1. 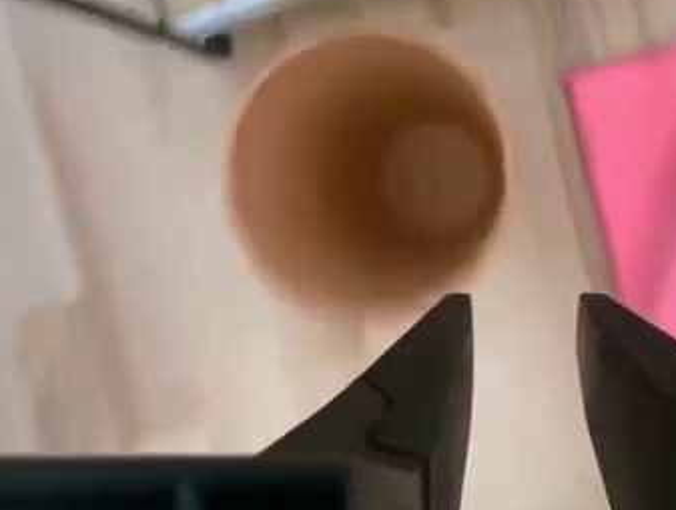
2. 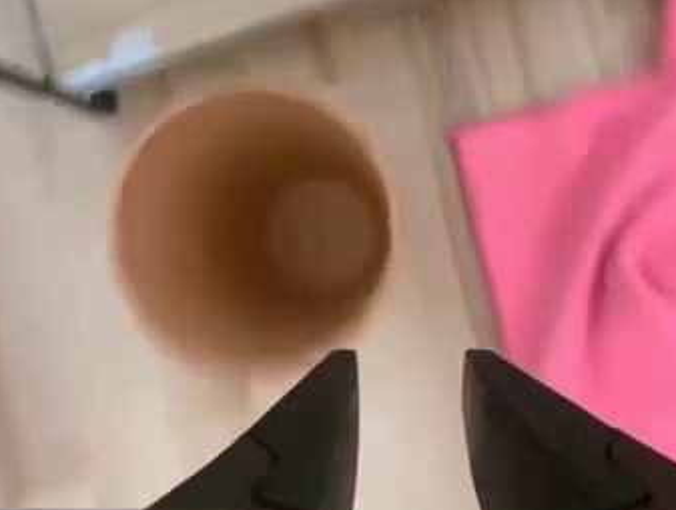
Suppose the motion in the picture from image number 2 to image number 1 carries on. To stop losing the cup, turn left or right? right
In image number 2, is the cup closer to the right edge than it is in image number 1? no
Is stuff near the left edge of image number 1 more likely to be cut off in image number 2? yes
